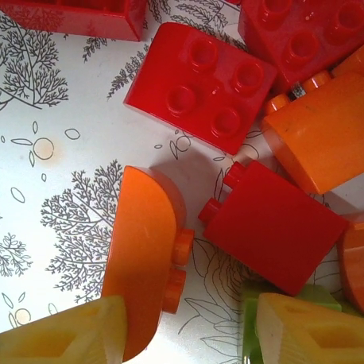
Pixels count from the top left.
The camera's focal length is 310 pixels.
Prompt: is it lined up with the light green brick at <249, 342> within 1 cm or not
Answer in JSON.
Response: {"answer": false}

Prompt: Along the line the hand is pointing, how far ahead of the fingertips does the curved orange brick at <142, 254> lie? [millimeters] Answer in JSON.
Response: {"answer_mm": 6}

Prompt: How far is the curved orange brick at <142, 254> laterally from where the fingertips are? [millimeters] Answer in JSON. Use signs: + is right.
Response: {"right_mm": -15}

